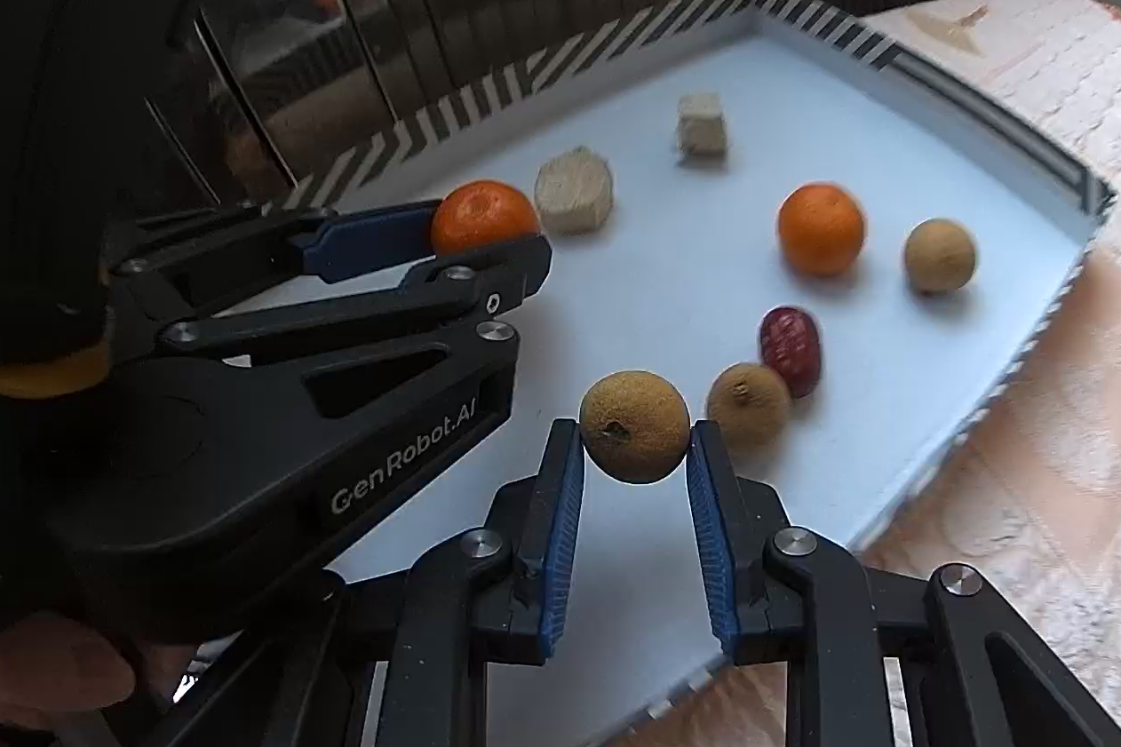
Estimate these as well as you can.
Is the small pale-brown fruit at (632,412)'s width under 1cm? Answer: No
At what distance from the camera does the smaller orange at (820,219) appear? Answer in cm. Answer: 16.9
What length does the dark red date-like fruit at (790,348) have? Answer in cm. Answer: 2.7
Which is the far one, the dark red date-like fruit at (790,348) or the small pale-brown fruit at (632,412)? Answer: dark red date-like fruit
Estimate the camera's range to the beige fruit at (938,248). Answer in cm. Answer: 16.0
